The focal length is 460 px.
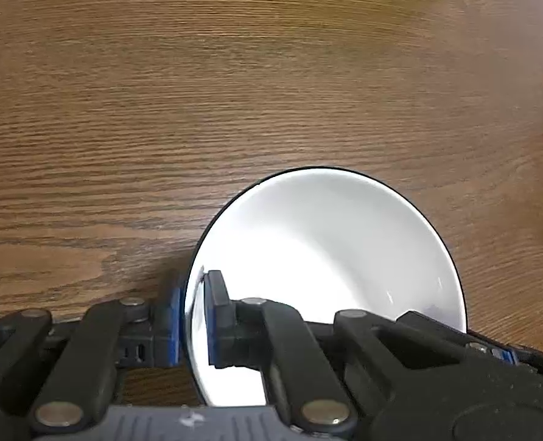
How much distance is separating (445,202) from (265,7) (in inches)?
6.72

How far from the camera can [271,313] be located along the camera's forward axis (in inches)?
3.98

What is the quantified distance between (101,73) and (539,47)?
0.446m

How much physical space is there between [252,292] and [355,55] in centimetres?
18.6

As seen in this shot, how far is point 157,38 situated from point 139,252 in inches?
4.94

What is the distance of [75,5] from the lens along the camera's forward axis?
0.744 ft

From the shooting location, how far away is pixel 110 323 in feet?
0.288

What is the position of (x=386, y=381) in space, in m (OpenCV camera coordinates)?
(0.020, 0.027, 0.072)

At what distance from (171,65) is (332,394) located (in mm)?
212

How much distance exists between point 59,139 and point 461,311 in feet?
0.646

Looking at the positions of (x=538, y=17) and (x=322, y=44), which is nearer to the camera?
(x=322, y=44)

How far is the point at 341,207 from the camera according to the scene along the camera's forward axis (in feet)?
0.608

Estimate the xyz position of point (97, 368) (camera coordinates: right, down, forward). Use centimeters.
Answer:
(-2.8, 2.6, 7.0)

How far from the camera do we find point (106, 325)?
8.7 centimetres

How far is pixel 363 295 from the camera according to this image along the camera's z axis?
7.80 inches

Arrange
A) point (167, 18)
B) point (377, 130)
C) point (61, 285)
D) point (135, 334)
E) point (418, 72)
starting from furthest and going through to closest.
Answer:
point (418, 72) → point (377, 130) → point (167, 18) → point (61, 285) → point (135, 334)

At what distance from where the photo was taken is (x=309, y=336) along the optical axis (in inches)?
3.53

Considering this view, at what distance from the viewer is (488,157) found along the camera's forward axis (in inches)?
11.96

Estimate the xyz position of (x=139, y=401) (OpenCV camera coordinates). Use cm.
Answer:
(-5.2, 7.7, 17.4)

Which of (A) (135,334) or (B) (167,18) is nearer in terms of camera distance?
(A) (135,334)

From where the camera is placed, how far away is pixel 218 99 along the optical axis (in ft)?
0.781

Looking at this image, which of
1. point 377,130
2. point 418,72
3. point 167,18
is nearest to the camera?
point 167,18

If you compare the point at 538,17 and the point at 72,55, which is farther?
the point at 538,17
